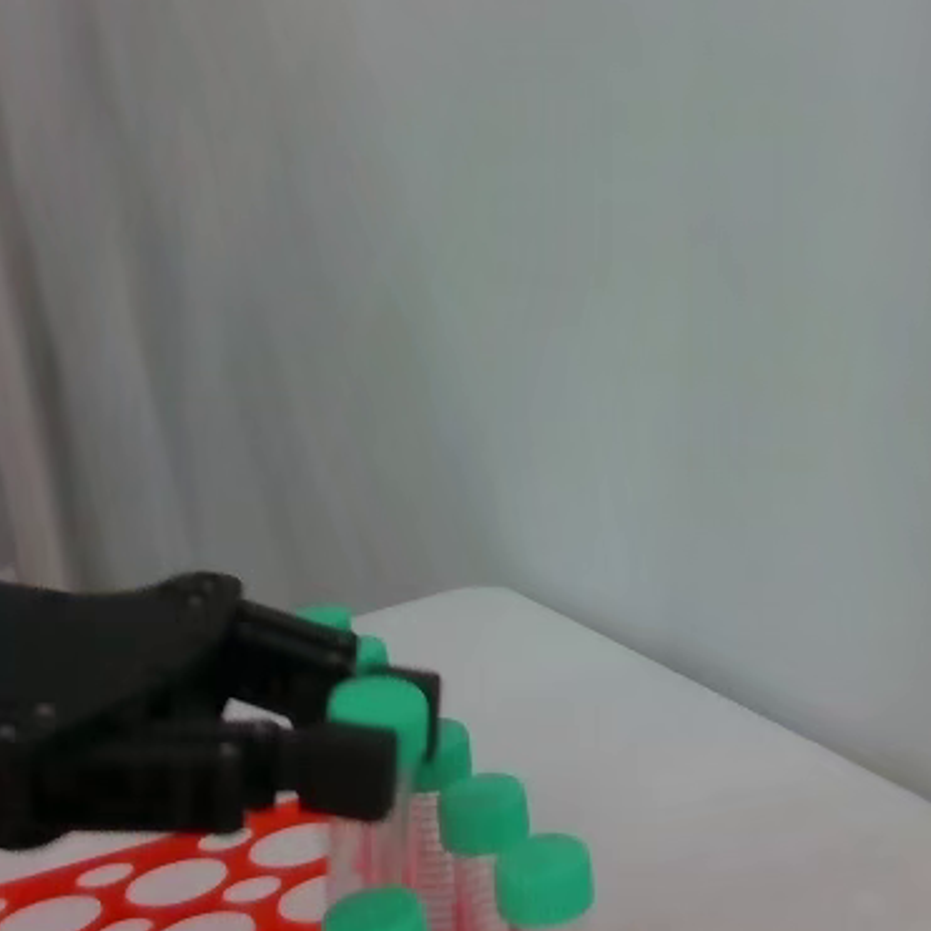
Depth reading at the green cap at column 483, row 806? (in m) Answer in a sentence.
That's 0.346 m.
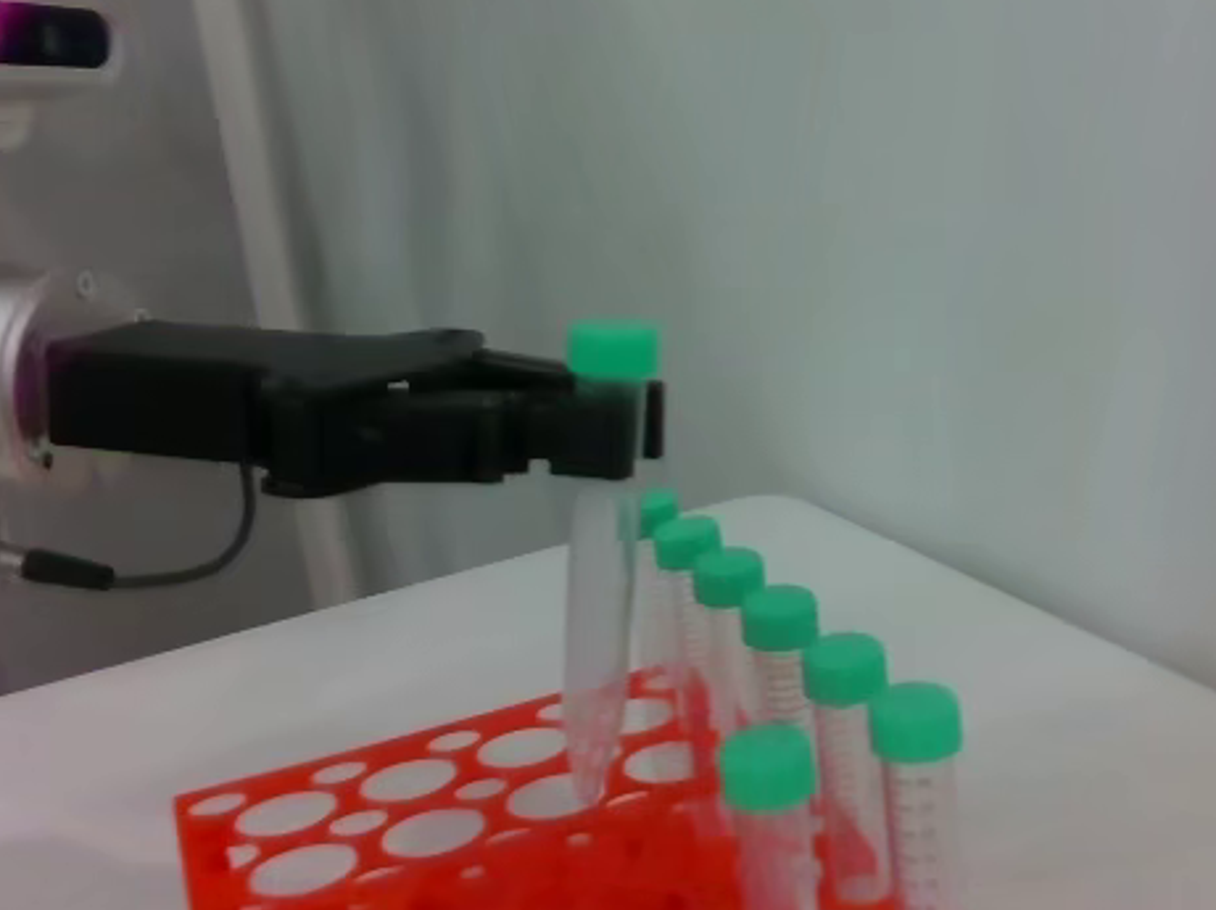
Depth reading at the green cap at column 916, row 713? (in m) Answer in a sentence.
That's 0.351 m.
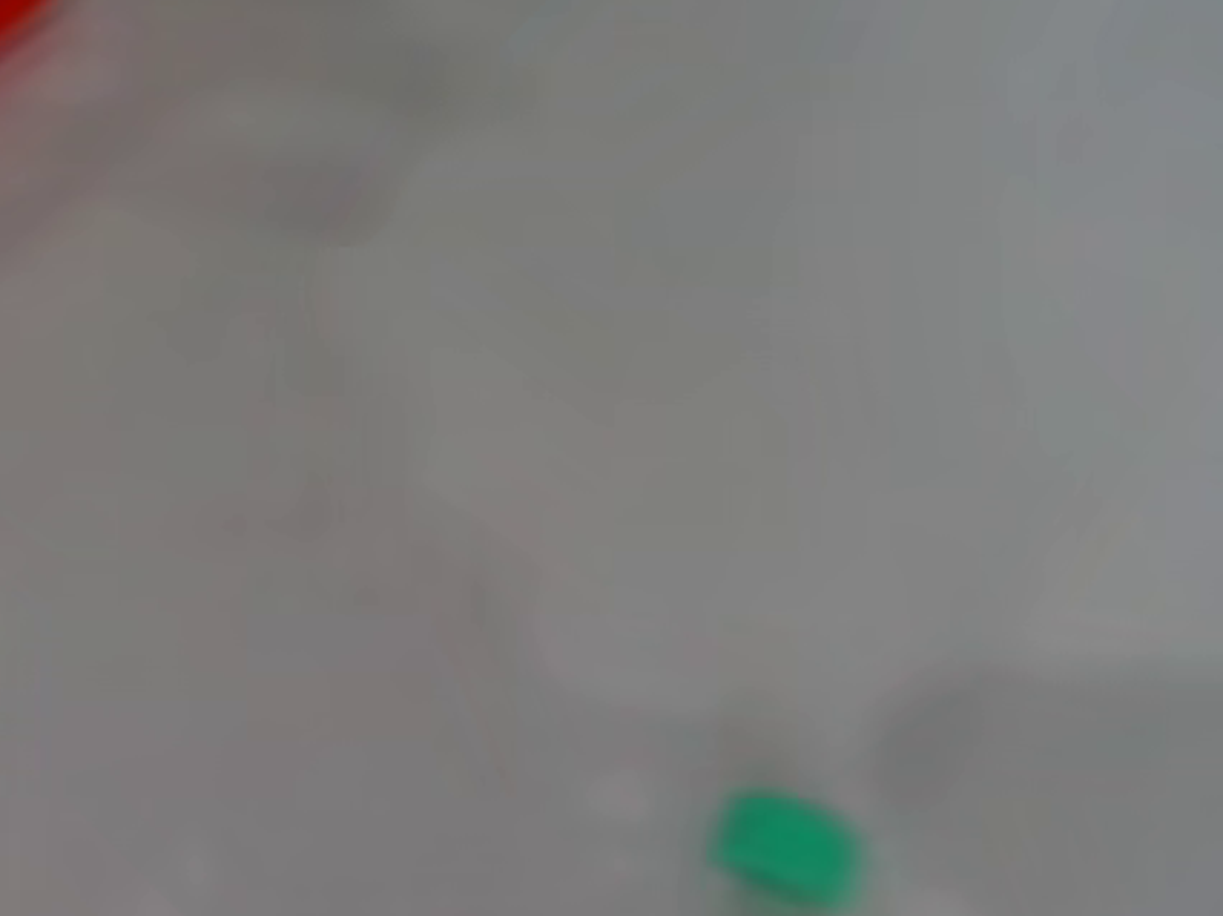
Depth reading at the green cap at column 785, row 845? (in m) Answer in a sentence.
That's 0.272 m.
